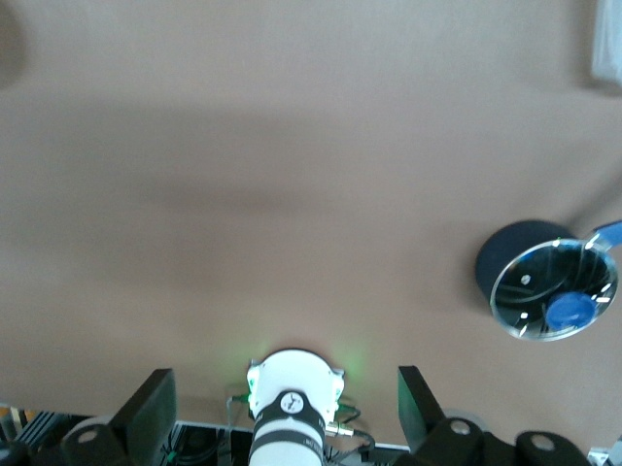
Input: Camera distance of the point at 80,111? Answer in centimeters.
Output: about 54.6 centimeters
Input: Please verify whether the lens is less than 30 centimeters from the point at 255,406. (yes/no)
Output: no
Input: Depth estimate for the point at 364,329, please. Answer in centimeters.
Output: about 69.5 centimeters
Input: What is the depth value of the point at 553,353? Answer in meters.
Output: about 0.696 meters
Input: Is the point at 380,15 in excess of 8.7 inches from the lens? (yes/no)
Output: yes
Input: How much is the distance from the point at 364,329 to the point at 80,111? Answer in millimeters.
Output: about 583 millimeters
